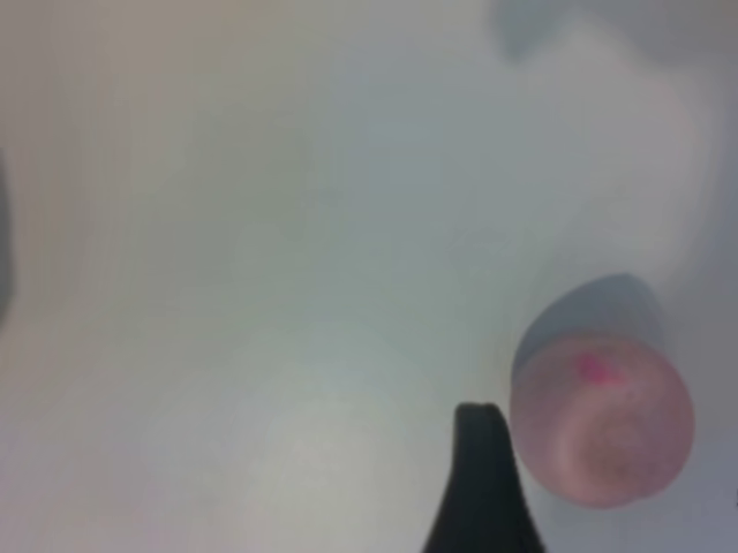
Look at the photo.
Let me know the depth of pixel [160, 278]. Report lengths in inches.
10.9 in
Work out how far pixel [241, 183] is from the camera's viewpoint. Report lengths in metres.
0.268 m
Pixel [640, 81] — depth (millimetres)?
249 mm
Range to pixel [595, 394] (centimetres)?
23.5 cm
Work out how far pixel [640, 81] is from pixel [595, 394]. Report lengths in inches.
5.1 in
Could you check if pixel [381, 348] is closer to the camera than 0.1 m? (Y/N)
N
